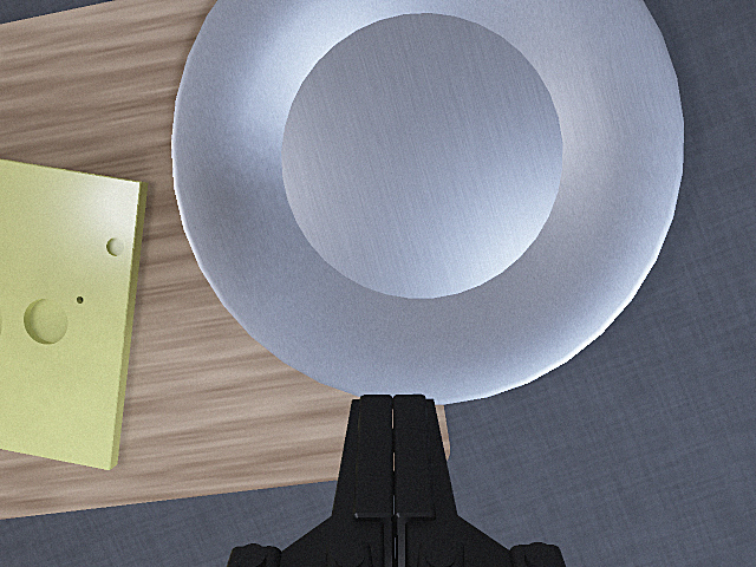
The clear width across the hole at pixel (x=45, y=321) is 26 millimeters.
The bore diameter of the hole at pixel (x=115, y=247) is 10 millimeters.
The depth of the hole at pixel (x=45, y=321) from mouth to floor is 6 millimeters.
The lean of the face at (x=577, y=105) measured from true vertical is 72°.
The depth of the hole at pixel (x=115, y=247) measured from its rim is 3 millimeters.
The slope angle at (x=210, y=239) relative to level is 17°.
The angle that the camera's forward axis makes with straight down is 9°.
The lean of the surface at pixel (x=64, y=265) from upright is 90°.
